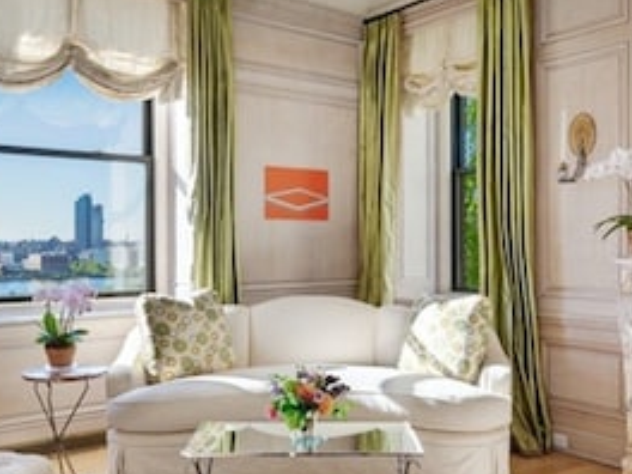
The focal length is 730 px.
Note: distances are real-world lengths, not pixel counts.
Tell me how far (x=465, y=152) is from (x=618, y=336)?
2.13 metres

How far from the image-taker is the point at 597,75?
4.15 metres

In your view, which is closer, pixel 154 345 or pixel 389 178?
pixel 154 345

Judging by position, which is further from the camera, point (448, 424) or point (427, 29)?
point (427, 29)

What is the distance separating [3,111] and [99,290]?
1.25 metres

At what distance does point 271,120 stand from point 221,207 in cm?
83

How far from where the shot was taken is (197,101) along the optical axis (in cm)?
488

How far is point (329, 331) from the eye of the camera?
186 inches

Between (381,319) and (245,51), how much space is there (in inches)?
83.8

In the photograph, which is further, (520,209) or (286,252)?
(286,252)

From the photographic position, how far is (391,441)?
3029mm

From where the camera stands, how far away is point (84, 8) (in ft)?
14.8

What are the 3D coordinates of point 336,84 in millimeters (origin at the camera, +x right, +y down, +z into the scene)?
(168, -1175, 5699)

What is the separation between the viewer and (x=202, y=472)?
2.84 metres

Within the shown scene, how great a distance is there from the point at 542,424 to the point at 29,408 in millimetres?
3052

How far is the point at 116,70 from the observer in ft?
15.2

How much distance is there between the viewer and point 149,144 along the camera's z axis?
16.7 ft

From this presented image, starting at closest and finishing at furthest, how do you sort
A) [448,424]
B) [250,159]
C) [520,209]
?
[448,424] → [520,209] → [250,159]

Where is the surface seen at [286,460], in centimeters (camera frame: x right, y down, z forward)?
(-15, 115, 376)

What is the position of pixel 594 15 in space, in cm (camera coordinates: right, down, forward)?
(160, -126, 415)

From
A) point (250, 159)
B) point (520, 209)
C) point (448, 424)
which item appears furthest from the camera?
point (250, 159)

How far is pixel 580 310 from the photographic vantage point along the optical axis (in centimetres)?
421

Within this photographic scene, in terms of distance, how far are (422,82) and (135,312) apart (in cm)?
260
